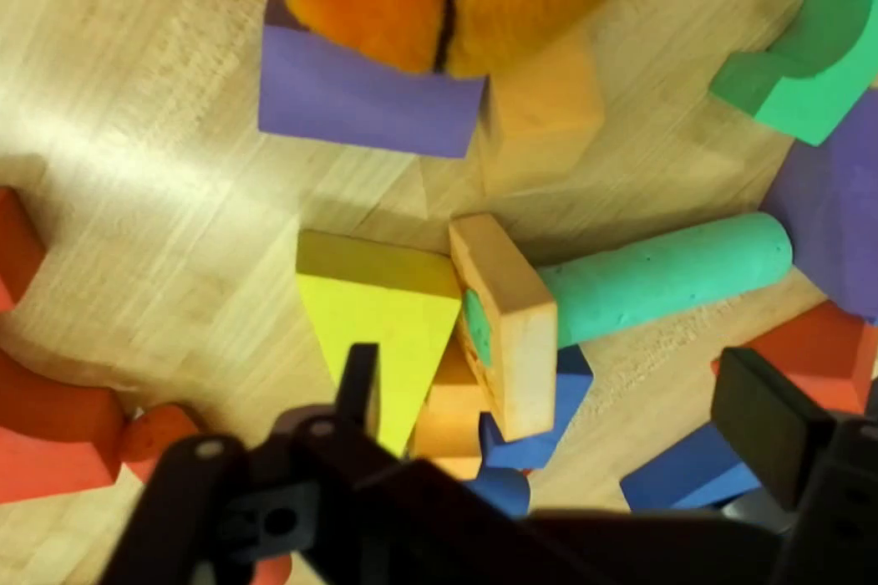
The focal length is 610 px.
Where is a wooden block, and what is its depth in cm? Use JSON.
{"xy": [529, 350], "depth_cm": 23.9}
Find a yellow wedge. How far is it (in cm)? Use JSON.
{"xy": [378, 306], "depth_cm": 26.7}
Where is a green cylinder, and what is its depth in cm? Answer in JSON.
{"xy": [666, 270], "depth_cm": 27.5}
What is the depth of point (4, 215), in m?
0.239
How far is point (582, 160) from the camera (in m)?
0.280
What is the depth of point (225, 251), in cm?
28.2
